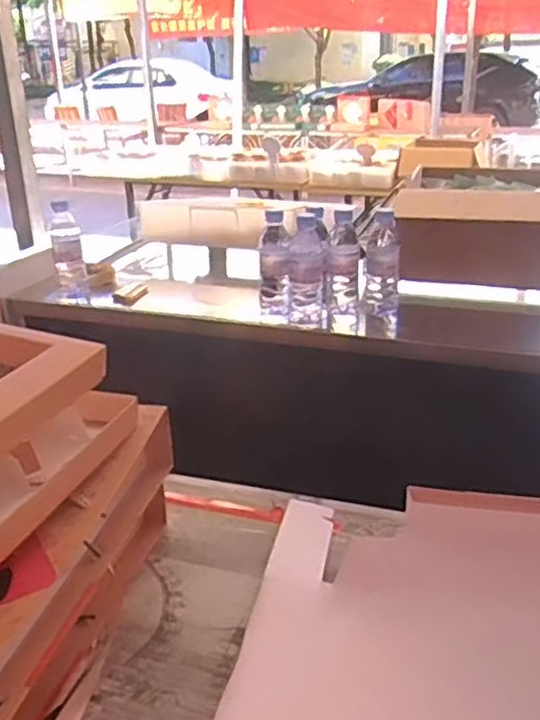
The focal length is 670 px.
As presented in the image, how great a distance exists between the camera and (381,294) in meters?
1.144

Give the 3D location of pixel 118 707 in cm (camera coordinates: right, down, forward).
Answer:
(-12.5, 28.7, 57.1)

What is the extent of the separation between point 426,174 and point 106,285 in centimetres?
82.0

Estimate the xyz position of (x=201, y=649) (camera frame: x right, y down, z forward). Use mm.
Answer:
(-61, 262, 621)

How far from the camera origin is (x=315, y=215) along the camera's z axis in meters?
1.141

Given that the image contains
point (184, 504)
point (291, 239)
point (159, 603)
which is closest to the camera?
point (159, 603)

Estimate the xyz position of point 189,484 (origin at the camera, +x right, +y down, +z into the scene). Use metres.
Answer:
(-0.102, 0.159, 0.871)

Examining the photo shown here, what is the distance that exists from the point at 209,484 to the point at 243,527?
4.33 inches

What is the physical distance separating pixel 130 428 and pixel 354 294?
0.575 m

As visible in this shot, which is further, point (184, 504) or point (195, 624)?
point (184, 504)

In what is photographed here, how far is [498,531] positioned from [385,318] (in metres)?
0.586

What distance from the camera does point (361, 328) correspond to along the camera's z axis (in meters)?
1.195

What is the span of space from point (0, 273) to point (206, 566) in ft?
2.753

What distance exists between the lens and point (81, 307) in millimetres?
1307

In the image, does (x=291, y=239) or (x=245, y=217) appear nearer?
(x=291, y=239)

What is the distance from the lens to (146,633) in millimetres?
642

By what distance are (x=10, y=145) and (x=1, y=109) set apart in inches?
5.84

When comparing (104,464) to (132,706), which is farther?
(104,464)

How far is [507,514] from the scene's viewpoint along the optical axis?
0.642 metres

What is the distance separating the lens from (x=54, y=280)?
4.350ft

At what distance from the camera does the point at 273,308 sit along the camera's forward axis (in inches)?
46.95

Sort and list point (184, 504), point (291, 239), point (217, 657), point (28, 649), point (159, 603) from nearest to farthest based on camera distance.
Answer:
point (28, 649) < point (217, 657) < point (159, 603) < point (184, 504) < point (291, 239)

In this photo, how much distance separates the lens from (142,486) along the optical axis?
718mm
